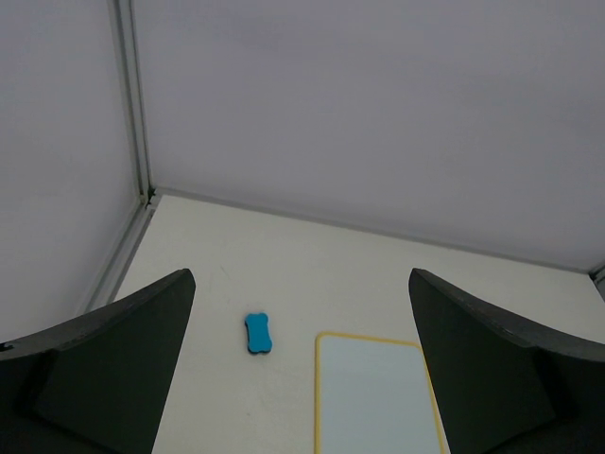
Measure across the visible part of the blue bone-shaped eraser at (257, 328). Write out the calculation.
Physical size ≈ 7.0 cm
Edge pixels: (256, 314), (260, 352)
Size in the image = √((260 - 256)² + (352 - 314)²) = 38 px
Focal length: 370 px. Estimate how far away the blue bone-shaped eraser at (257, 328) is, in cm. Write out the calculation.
Depth = focal length × physical size / size in the image = 370 × 7.0 / 38 = 68.2 cm
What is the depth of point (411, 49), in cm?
61.5
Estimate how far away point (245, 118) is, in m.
0.726
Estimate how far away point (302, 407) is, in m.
0.591
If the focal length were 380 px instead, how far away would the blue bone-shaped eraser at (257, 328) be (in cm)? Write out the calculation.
Depth = focal length × physical size / size in the image = 380 × 7.0 / 38 = 70.0 cm
